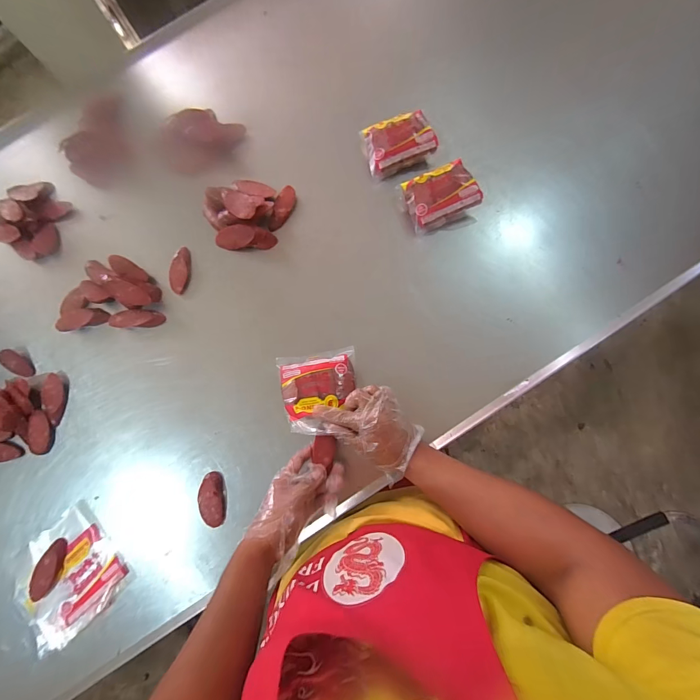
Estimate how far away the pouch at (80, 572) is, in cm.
61.1
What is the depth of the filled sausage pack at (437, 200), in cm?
65.4
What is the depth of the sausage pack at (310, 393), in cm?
61.6
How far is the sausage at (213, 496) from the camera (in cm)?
62.6
